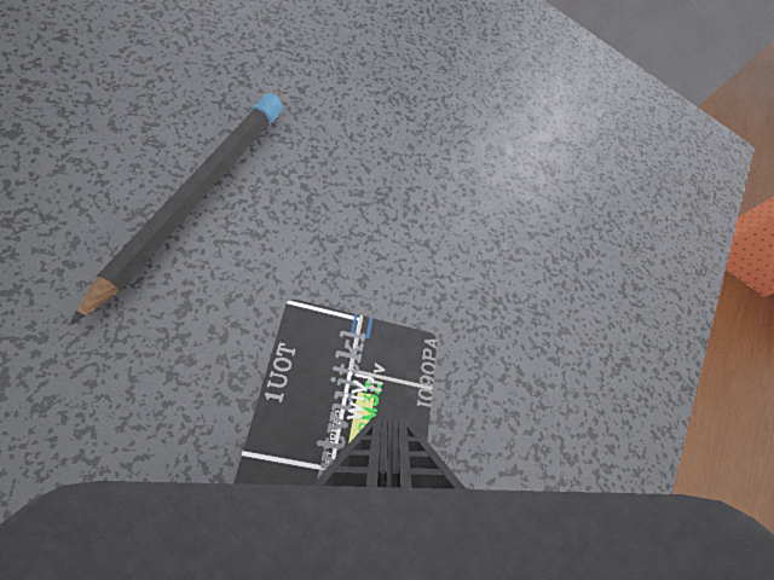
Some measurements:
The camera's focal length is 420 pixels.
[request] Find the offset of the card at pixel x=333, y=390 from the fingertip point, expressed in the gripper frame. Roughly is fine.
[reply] Estimate: 2 cm to the left, 1 cm up and 1 cm forward.
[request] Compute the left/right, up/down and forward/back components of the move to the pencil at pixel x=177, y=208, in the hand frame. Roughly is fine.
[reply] I'd say 7 cm to the left, 6 cm up and 3 cm forward.
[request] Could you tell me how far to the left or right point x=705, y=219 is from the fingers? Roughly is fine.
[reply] Close to 17 cm to the right.
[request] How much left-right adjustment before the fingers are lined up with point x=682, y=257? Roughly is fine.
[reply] Roughly 14 cm to the right for point x=682, y=257.
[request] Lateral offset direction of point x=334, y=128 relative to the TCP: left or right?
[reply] Left, no doubt.
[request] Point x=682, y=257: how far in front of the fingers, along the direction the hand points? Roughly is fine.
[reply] About 9 cm.
